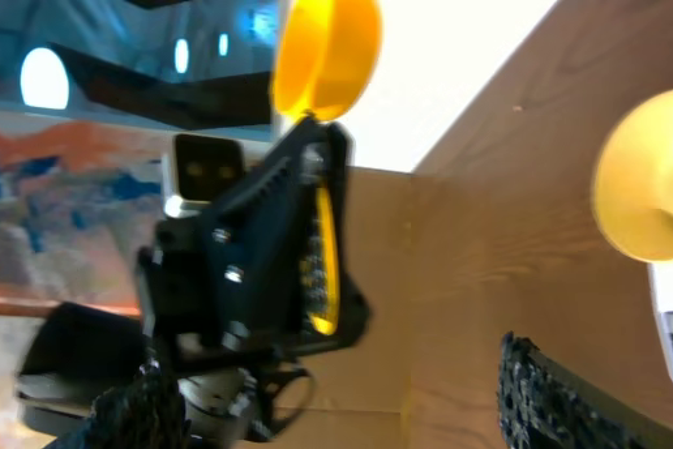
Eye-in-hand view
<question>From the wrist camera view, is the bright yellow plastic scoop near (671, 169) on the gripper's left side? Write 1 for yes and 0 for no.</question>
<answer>0</answer>
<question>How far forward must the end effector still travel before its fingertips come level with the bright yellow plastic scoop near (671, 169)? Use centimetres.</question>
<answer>24.4 centimetres</answer>
